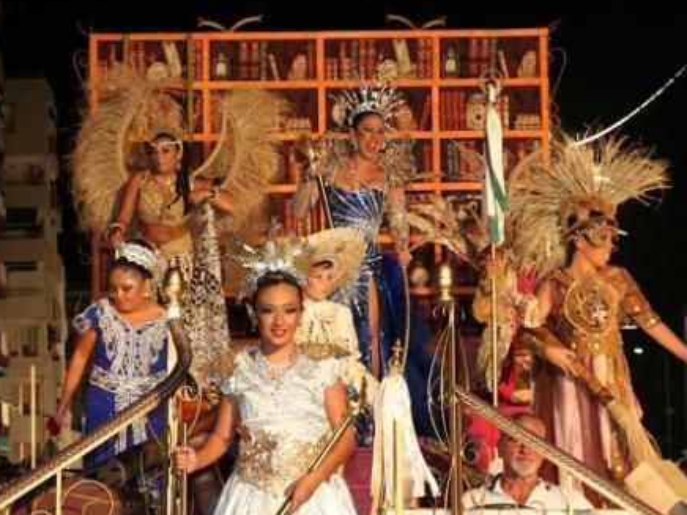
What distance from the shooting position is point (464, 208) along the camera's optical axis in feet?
55.7

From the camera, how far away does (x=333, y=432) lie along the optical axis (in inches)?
354

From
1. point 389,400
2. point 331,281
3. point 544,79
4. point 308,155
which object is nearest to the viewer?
point 389,400

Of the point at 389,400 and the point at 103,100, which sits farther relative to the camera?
the point at 103,100

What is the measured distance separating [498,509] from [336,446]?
1596mm

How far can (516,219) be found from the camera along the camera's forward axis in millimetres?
12869

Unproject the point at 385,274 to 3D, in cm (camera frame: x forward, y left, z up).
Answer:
(1392, -29, -12)

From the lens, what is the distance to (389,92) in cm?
1462

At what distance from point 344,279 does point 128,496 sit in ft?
7.05

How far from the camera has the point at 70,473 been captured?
10868 millimetres

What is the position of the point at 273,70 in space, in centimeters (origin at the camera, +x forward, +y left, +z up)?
(1969, 69, 185)

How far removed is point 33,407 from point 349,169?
3571 millimetres

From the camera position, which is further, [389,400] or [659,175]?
[659,175]

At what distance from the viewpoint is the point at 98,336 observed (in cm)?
1137

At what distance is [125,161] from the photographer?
13299 millimetres

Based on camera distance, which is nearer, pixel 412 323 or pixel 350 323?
pixel 350 323

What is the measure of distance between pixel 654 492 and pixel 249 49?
992 cm

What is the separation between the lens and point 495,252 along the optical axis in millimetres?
11717

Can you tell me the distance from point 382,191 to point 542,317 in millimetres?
1811

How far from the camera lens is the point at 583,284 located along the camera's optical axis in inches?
484

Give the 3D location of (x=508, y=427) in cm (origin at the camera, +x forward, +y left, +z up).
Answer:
(959, -80, -82)

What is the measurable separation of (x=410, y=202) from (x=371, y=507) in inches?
268

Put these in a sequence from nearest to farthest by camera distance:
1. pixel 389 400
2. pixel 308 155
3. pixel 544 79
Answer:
pixel 389 400 → pixel 308 155 → pixel 544 79
